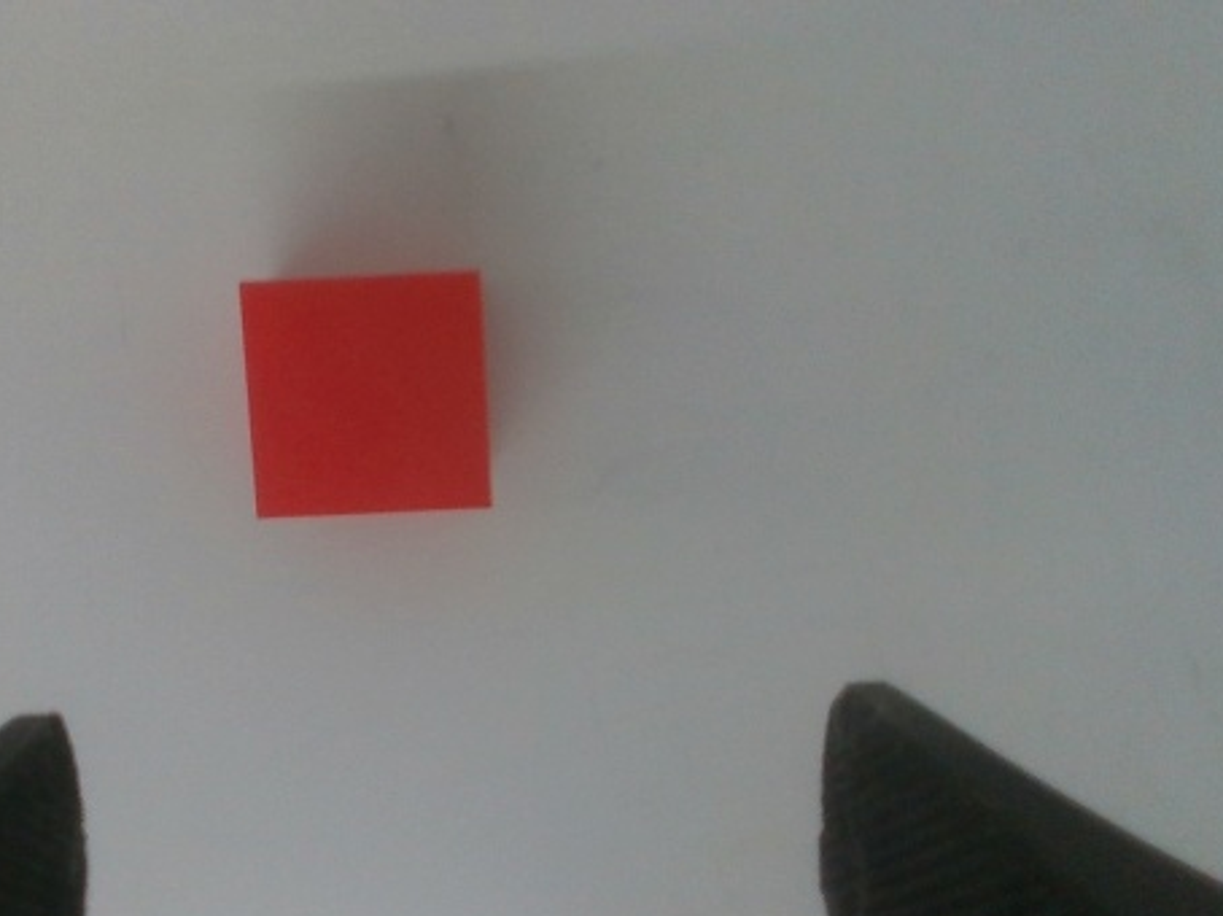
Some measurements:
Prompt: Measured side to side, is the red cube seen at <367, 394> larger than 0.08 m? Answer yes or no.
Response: no

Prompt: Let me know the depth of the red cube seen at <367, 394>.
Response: around 0.245 m

